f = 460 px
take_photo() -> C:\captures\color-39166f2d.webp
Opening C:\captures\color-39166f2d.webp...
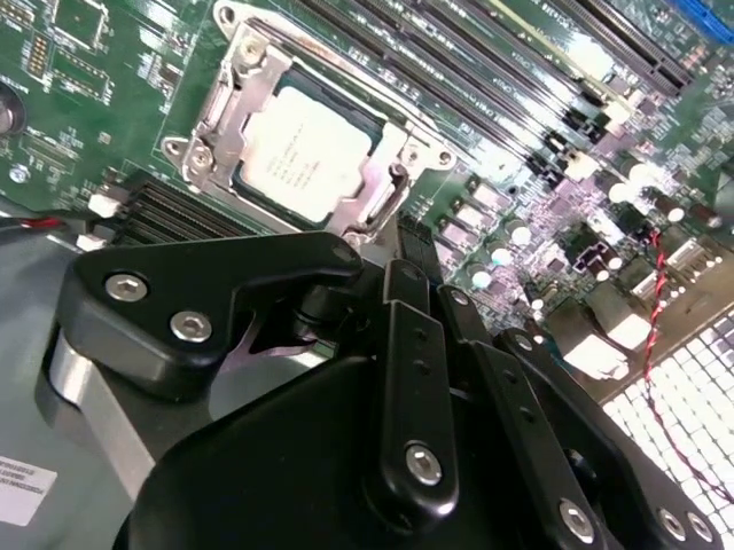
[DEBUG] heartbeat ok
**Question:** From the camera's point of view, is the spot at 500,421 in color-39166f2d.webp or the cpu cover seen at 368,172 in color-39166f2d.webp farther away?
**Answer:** cpu cover seen at 368,172 in color-39166f2d.webp

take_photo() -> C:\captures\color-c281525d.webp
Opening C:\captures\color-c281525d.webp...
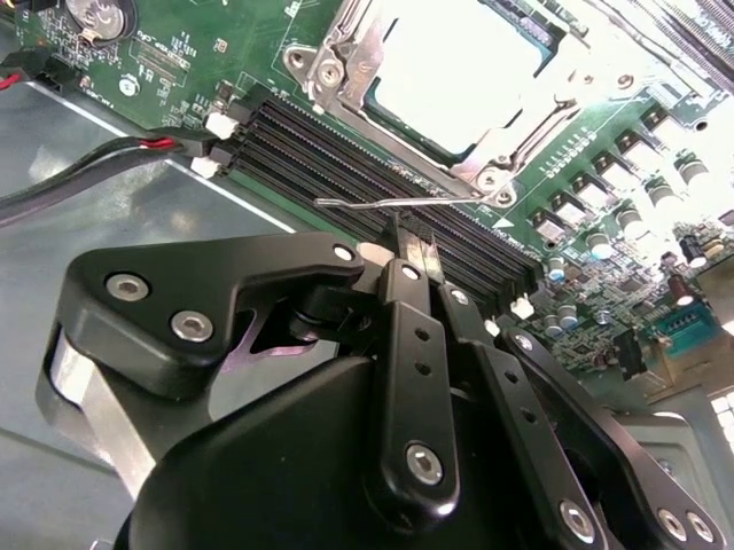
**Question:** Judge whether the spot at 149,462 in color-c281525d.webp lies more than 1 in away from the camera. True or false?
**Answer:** True

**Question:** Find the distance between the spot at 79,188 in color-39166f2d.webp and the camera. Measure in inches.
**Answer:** 8

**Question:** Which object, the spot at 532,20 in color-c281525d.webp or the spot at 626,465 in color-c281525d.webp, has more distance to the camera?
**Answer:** spot at 532,20 in color-c281525d.webp

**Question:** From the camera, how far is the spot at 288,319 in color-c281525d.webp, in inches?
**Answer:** 4

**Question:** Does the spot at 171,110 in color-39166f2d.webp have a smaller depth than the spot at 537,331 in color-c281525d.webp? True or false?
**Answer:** True

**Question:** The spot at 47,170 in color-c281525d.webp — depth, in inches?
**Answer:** 6

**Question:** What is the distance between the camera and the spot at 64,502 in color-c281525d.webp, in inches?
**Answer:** 4

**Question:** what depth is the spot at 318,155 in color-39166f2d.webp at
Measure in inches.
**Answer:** 7

